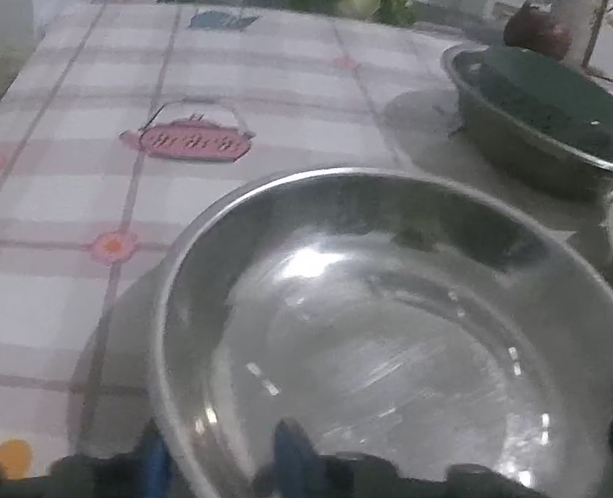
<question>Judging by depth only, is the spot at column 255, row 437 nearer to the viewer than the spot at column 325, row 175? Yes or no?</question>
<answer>yes</answer>
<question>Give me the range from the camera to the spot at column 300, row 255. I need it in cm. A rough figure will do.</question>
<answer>22</answer>
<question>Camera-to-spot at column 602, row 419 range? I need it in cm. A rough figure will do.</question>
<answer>18</answer>
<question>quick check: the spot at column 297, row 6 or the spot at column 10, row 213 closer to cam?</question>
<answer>spot at column 10, row 213</answer>
